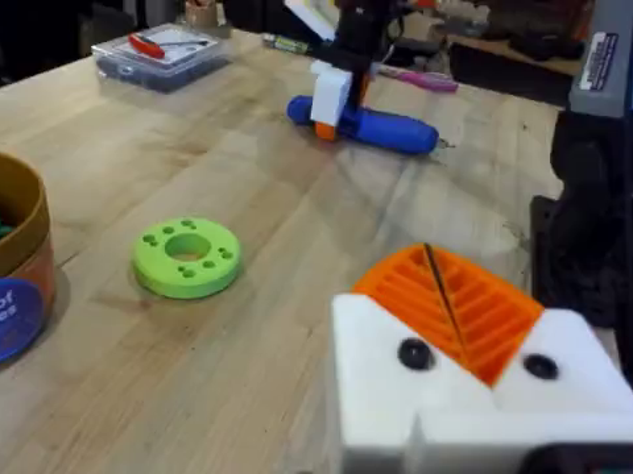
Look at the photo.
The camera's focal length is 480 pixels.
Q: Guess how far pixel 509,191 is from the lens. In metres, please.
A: Close to 0.603 metres.
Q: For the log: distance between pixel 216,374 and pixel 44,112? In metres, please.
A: roughly 0.458 metres
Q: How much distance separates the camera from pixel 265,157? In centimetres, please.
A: The depth is 58.3 centimetres.
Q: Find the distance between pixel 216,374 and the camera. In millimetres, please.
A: Depth: 327 millimetres.
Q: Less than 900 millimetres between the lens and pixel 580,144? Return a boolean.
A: true
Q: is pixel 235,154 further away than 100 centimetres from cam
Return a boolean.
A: false
